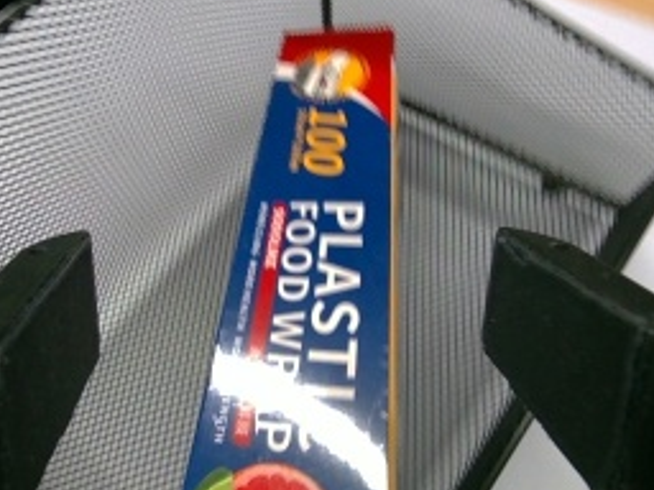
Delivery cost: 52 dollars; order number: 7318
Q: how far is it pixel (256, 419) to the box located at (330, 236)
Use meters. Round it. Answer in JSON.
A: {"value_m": 0.06}
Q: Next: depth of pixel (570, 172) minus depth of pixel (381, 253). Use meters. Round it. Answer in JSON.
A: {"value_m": 0.10}
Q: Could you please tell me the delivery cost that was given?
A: 52 dollars
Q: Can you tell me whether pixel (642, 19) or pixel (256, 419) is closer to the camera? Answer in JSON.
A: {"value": "pixel (256, 419)"}
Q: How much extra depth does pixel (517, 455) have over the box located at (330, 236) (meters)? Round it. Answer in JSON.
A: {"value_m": 0.06}
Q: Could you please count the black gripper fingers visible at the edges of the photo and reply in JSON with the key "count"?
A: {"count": 2}
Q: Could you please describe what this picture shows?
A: A long blue and red box of plastic food wrap is lying in a metal mesh basket.
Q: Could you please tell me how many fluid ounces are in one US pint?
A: There are 16 US fluid ounces in one US pint.
